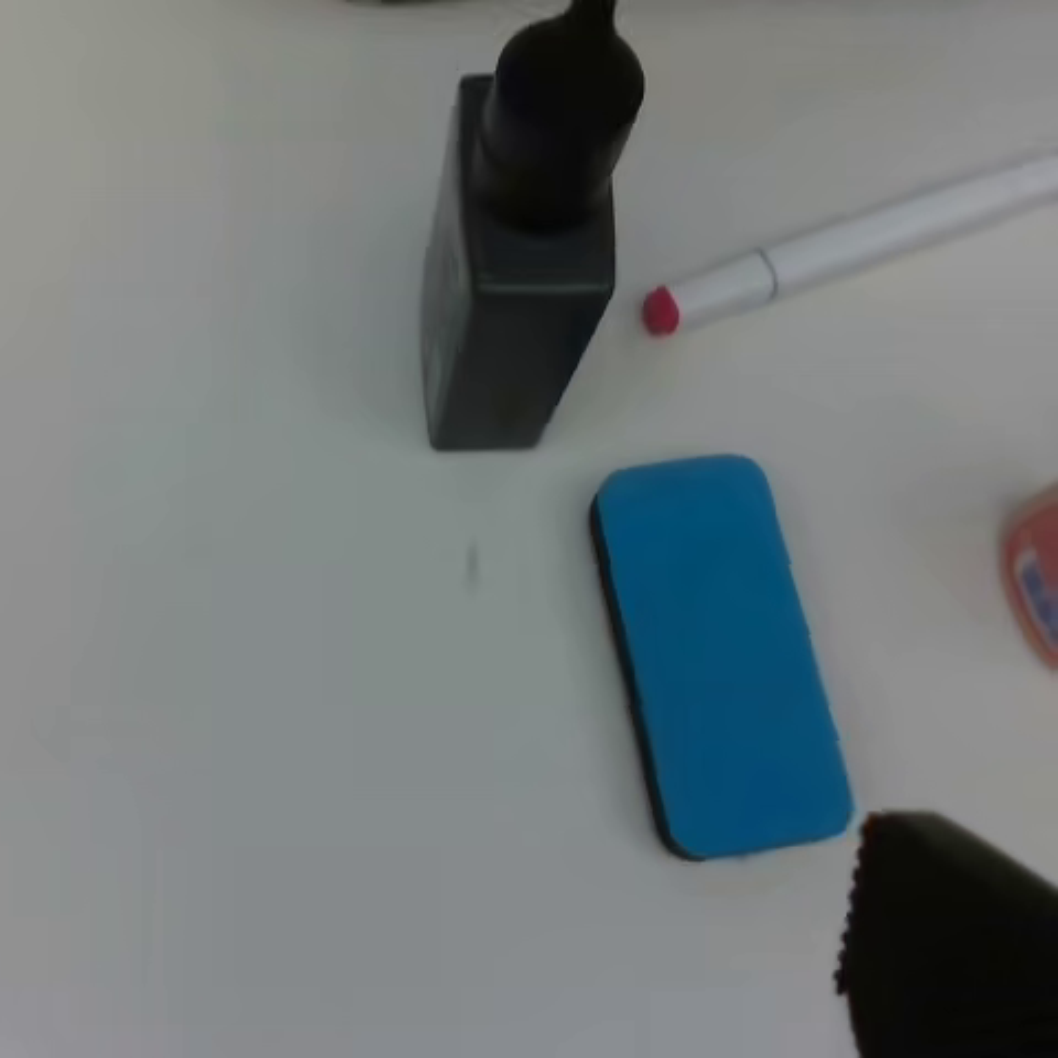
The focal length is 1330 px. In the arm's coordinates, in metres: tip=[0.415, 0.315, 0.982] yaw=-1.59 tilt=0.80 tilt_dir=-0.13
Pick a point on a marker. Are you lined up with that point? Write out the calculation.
Marker: pixel (882, 232)
Spot straight below the gripper: (275, 1011)
Offset right in the picture ≈ 0.198 m
Offset up in the picture ≈ 0.243 m
Picture right, in the arm's axes = (cos(yaw), sin(yaw)) = (cos(-1.59), sin(-1.59)) = (-0.019, -1.000)
Picture up, in the arm's axes = (-sin(yaw), cos(yaw)) = (1.000, -0.019)
Move = offset right × picture right + offset up × picture up = 0.198 × (-0.019, -1.000) + 0.243 × (1.000, -0.019) = (0.239, -0.203) m
Target = tip + move = (0.415, 0.315) + (0.239, -0.203) = (0.654, 0.112) m
Length of the move = √(0.239² + (-0.203)²) = 0.314 m
Lined up (within 0.02 m)? 0.314 ≥ 0.02, so no
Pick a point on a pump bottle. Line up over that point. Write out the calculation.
Pump bottle: pixel (521, 329)
Spot straight below the gripper: (275, 1011)
Offset right in the picture ≈ 0.053 m
Offset up in the picture ≈ 0.151 m
Picture right, in the arm's axes = (cos(yaw), sin(yaw)) = (cos(-1.59), sin(-1.59)) = (-0.019, -1.000)
Picture up, in the arm's axes = (-sin(yaw), cos(yaw)) = (1.000, -0.019)
Move = offset right × picture right + offset up × picture up = 0.053 × (-0.019, -1.000) + 0.151 × (1.000, -0.019) = (0.150, -0.056) m
Target = tip + move = (0.415, 0.315) + (0.150, -0.056) = (0.565, 0.259) m
Length of the move = √(0.150² + (-0.056)²) = 0.160 m
Lined up before moving (within 0.02 m)? 0.160 ≥ 0.02, so no
